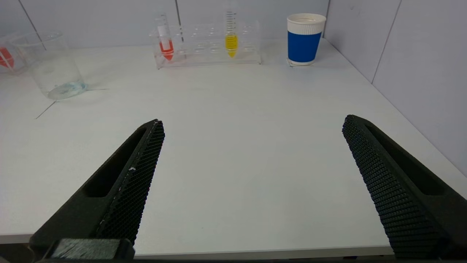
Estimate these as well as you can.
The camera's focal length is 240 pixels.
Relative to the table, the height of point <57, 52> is 8.4 centimetres.
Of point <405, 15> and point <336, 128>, point <405, 15> is higher.
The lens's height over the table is 21.7 centimetres.
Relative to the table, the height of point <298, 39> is 5.9 centimetres.
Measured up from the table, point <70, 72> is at 4.4 centimetres.
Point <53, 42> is 10.0 centimetres above the table.
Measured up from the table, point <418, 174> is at 15.2 centimetres.
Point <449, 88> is 7.1 centimetres above the table.
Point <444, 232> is 15.5 centimetres above the table.
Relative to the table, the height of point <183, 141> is 0.0 centimetres.
